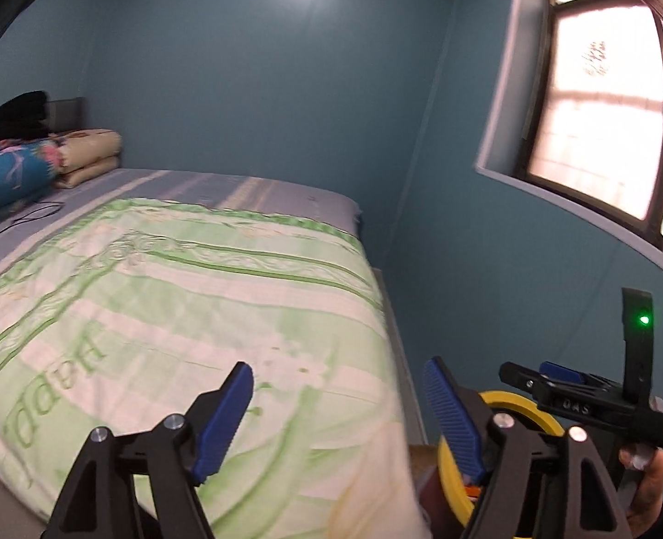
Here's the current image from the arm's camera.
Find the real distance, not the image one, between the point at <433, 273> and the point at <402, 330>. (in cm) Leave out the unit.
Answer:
35.4
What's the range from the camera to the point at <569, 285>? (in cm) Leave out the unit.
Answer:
42.8
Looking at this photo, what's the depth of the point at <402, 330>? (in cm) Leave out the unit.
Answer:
132.6
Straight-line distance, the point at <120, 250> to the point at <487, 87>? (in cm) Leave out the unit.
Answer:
136.4
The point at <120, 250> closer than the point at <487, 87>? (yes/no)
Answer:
yes
